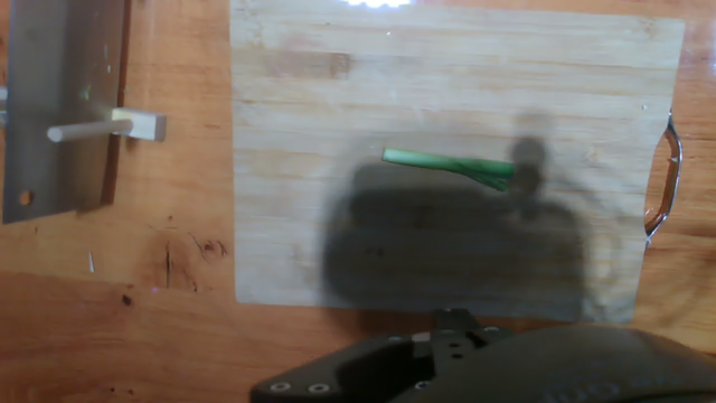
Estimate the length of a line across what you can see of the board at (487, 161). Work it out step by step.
True size ≈ 32.2 cm
Endpoints: (234, 148), (649, 170)
Size in pixels = √((649 − 234)² + (170 − 148)²) = 416 px
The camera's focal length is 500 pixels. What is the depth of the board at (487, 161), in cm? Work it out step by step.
Distance from the camera = focal length × true size ÷ size in pixels = 500 × 32.2 ÷ 416 = 38.7 cm
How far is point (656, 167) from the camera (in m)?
0.40
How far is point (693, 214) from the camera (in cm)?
41.5
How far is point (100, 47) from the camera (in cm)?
36.2
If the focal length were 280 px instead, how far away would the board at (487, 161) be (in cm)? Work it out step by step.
Distance from the camera = focal length × true size ÷ size in pixels = 280 × 32.2 ÷ 416 = 21.7 cm
